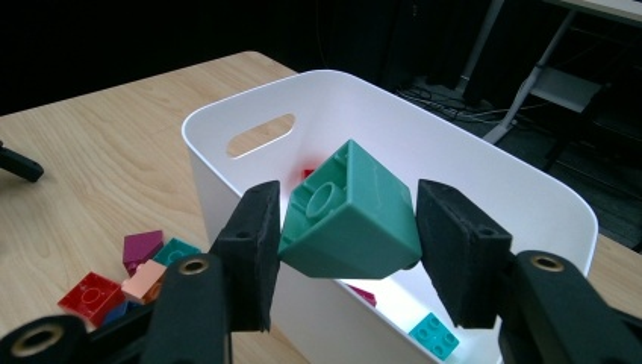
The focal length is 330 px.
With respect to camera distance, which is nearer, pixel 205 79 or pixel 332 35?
pixel 205 79

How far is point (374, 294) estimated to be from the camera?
312mm

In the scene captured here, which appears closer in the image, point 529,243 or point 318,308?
point 318,308

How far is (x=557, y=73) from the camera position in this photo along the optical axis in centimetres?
162.6

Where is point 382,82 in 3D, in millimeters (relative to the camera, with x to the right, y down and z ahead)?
(322, -517, 1714)

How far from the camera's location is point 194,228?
347mm

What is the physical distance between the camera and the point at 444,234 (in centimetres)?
8.1

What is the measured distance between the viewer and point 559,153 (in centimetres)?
140.4

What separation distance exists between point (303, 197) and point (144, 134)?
418mm

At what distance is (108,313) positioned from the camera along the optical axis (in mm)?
259

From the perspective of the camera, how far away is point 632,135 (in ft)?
3.931

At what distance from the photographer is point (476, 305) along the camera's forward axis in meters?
0.074

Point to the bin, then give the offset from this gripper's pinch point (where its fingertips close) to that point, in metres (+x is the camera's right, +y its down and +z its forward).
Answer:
(485, 182), offset (0.129, -0.006, 0.161)

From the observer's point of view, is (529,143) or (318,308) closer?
(318,308)

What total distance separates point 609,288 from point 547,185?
222mm

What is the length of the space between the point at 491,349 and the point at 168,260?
0.275m

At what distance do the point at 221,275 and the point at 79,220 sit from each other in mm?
357

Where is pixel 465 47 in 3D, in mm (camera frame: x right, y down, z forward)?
(918, -849, 2072)
